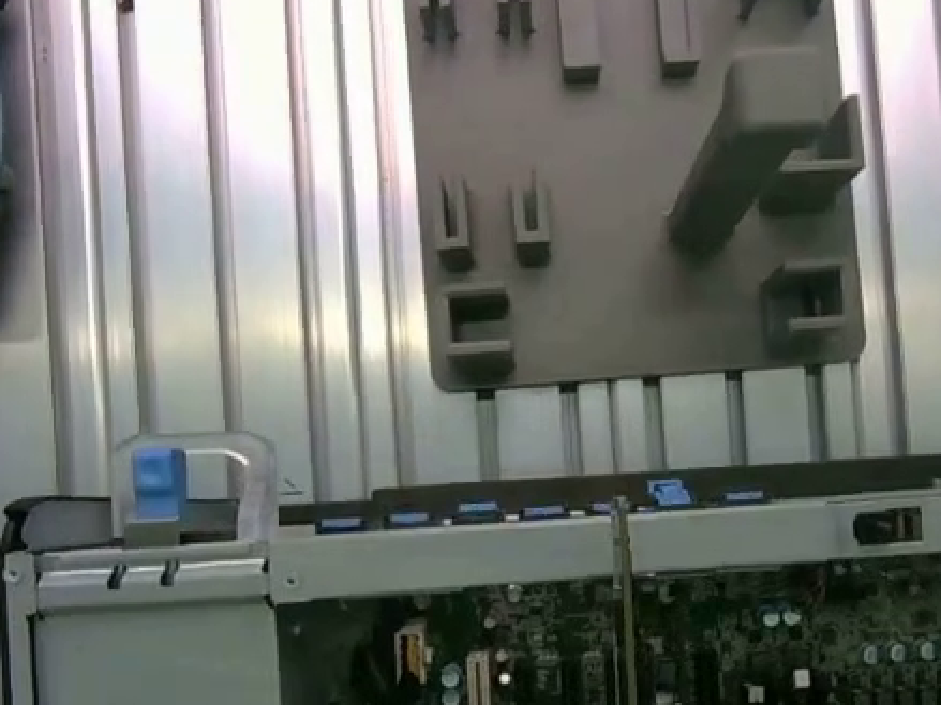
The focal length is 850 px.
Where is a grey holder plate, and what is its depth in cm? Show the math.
Location: (571, 69)
Edge pixels: (420, 172), (858, 140)
Apparent span = sqrt((858 - 420)^2 + (172 - 140)^2) = 439 px
True span ≈ 20.0 cm
Depth = focal length * true span / apparent span = 850 * 20.0 / 439 = 38.7 cm
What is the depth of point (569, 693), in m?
0.377
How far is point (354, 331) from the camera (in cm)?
40.3
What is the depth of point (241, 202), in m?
0.402
